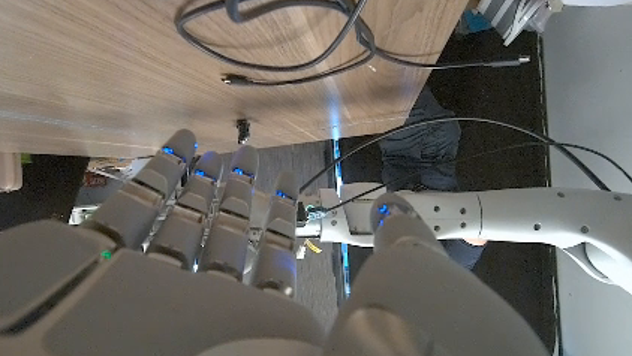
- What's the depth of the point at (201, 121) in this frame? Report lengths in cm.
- Around 52.4 cm.
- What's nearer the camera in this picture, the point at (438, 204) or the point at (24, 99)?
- The point at (24, 99) sits closer.
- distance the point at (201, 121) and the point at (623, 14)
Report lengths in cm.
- ~178.6 cm
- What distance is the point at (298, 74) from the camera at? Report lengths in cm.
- It's roughly 34.0 cm from the lens.
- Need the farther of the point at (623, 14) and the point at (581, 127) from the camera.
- The point at (581, 127) is further away.
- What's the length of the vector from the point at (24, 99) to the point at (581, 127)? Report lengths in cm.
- Approximately 210.6 cm.
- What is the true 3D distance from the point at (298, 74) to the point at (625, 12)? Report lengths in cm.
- roughly 176.4 cm
